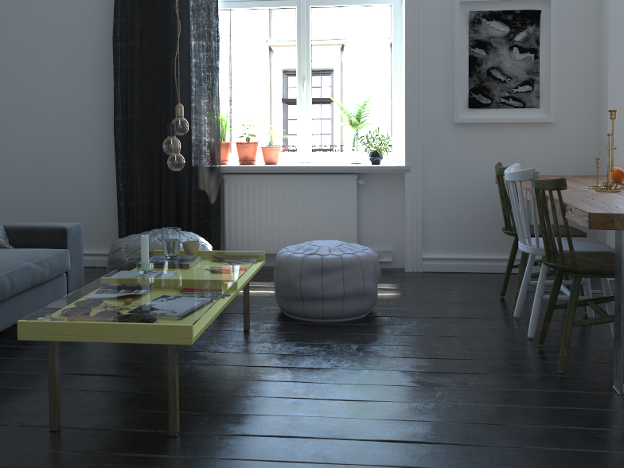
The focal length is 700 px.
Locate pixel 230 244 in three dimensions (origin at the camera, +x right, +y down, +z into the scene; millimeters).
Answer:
(-612, 77, 5288)

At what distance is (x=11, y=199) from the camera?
17.7 ft

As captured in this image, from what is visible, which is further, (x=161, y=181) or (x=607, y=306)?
(x=161, y=181)

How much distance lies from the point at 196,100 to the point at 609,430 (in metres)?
3.53

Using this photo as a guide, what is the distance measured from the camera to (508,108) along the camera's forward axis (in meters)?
4.91

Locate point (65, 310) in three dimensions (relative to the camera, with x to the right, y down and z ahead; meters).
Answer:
(-3.30, 1.01, 9.50)

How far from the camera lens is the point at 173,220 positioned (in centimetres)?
517

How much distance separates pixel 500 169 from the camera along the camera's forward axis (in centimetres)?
400

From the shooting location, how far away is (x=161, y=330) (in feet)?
7.64

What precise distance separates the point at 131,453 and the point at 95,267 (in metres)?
3.26

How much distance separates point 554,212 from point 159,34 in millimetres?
3185

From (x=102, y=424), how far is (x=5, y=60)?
12.2 feet

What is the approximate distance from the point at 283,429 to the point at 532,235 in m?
2.07

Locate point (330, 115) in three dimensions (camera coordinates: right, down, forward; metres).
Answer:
(0.15, -0.95, 5.53)

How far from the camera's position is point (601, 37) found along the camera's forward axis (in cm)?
474

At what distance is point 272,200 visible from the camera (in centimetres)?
521

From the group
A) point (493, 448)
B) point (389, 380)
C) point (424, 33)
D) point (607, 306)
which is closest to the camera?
point (493, 448)

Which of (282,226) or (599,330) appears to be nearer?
(599,330)

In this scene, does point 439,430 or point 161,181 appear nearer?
point 439,430

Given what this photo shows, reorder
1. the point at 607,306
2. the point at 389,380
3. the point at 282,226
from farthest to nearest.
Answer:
the point at 282,226 > the point at 607,306 > the point at 389,380

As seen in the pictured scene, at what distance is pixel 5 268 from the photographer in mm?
3431

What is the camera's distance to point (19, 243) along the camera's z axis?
407cm

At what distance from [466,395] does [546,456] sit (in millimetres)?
525
